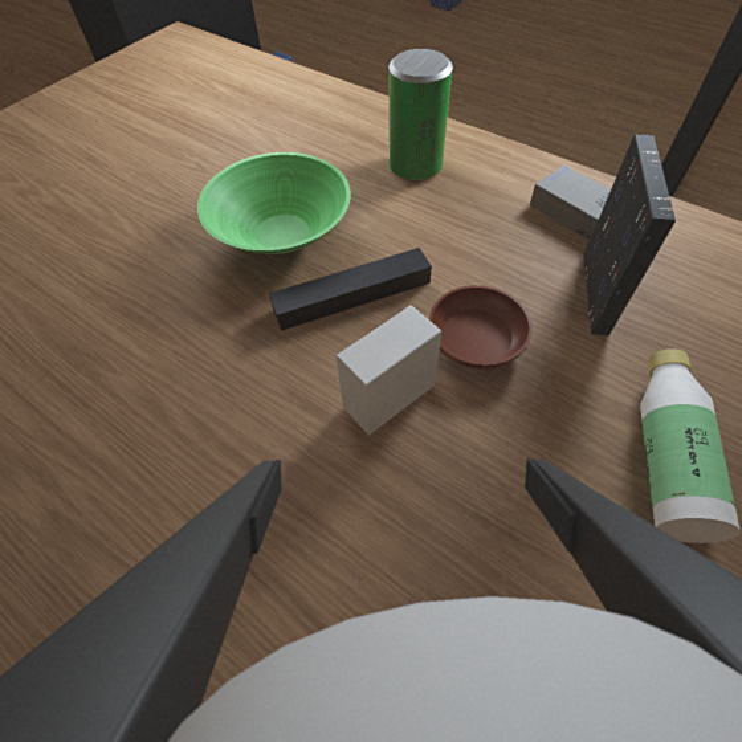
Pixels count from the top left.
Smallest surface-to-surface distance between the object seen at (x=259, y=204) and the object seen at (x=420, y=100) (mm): 81
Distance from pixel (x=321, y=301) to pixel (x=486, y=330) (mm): 158
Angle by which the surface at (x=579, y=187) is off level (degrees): 0
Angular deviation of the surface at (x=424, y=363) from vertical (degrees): 0
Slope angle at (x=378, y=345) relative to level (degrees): 0
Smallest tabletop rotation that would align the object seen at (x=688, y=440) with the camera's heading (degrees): 13
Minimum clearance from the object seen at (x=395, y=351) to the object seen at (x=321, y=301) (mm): 80
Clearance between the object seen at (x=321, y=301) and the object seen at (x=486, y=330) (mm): 37
